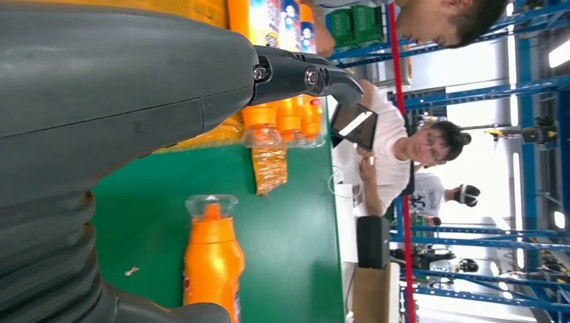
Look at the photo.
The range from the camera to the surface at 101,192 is 29 cm.
